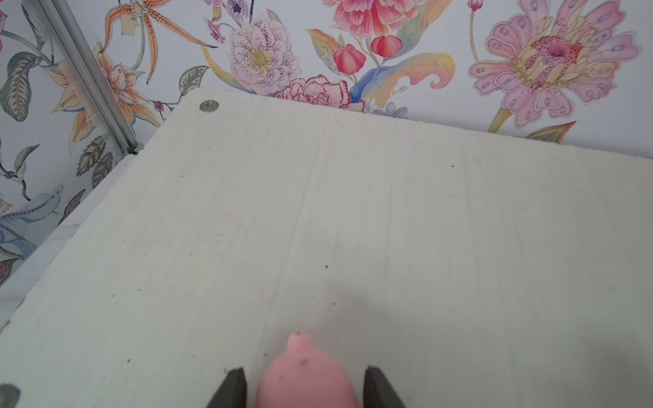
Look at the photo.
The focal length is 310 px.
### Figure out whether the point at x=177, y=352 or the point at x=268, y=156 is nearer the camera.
That's the point at x=177, y=352.

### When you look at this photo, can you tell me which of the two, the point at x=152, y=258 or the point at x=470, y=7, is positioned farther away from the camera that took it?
The point at x=470, y=7, I'd say.

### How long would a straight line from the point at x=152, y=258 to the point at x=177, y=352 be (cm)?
It comes to 4.1 cm.

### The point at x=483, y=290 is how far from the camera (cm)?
Approximately 12.9 cm.

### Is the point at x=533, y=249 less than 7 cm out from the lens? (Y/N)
N

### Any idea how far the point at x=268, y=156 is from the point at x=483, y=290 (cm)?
11.8 cm

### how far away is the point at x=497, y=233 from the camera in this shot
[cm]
It's 14.7 cm away.

